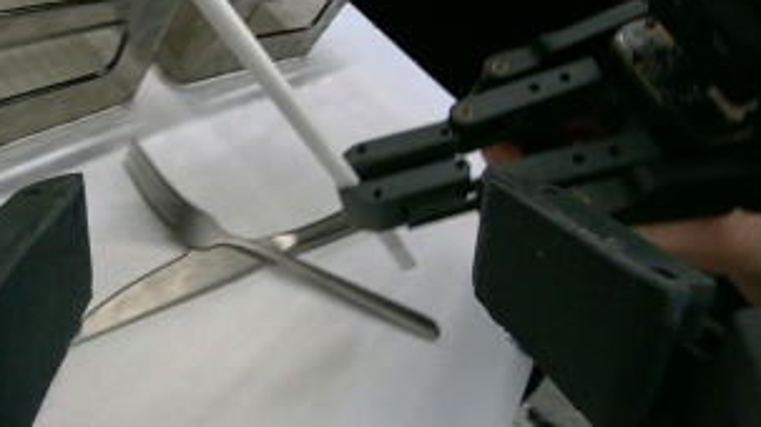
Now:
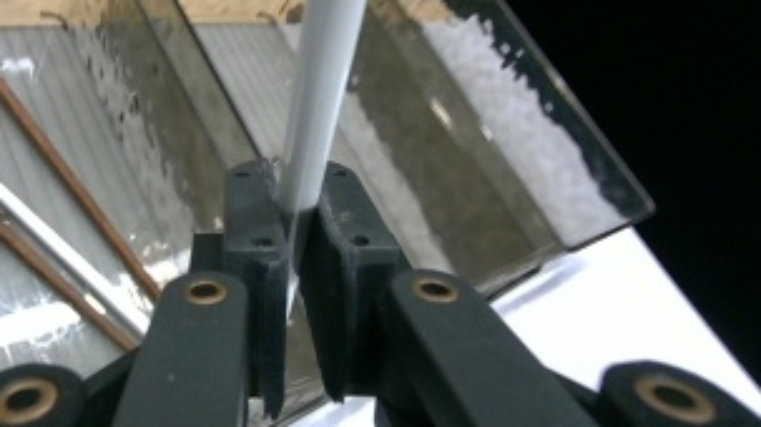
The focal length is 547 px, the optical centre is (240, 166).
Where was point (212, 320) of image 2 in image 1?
on the gripper
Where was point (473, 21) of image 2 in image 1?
out of view
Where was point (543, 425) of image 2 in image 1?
on the gripper
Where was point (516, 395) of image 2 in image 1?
on the gripper
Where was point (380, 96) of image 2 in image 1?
out of view
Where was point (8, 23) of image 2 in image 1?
out of view
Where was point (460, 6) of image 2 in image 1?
out of view
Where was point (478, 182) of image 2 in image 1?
out of view
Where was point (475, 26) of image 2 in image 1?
out of view
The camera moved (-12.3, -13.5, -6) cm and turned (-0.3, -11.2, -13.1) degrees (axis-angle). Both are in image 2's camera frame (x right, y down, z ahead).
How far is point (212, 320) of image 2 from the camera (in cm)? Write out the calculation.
Match in image 1: it moves with the camera, so can't triangulate
Depth: about 6.6 cm
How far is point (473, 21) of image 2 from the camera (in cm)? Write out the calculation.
Match in image 1: out of view, so can't triangulate
Depth: about 50.1 cm
